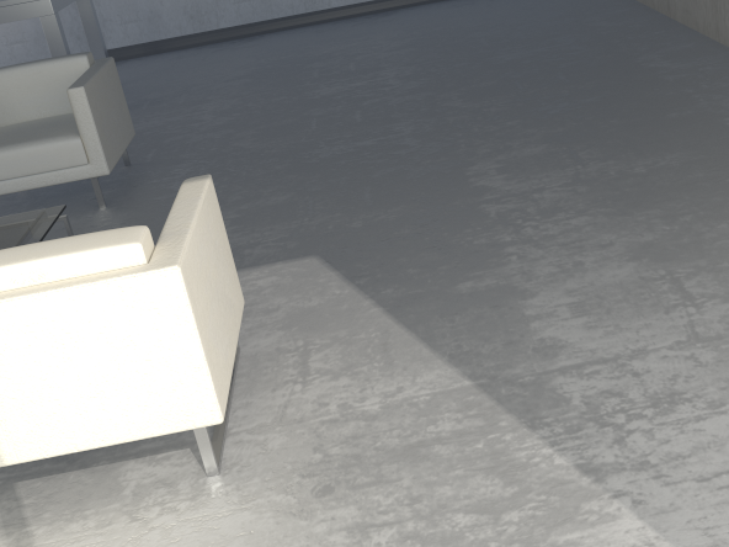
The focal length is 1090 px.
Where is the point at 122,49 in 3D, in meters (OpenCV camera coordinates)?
(-2.12, -1.97, 9.89)

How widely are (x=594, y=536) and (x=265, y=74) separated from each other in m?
6.19

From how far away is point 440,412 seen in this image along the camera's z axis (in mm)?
2946

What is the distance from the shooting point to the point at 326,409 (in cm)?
309

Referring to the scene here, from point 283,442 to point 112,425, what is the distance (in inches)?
17.8

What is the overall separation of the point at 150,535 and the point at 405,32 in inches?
256

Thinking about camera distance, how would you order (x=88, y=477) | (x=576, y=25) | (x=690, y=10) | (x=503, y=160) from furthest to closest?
(x=576, y=25), (x=690, y=10), (x=503, y=160), (x=88, y=477)

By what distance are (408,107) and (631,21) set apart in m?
2.09

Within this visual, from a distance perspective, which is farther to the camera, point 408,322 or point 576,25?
point 576,25

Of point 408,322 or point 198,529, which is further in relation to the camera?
point 408,322

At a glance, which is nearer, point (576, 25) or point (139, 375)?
point (139, 375)

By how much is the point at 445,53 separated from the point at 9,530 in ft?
17.7

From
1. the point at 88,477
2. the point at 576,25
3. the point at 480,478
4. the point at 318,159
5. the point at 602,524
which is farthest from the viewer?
the point at 576,25

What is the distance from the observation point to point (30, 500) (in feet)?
9.70

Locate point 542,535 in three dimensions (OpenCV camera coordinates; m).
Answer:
(0.39, 0.57, 2.35)

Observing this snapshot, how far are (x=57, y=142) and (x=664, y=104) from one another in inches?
116

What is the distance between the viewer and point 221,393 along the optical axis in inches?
112

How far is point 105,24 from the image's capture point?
32.2 feet

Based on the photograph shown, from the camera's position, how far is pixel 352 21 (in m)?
9.63

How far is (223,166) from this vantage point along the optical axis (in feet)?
19.1

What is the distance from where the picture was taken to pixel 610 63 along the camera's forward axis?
6.37m

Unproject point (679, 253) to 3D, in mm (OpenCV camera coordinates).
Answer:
(1061, -69, 3617)

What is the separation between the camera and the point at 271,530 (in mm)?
2589
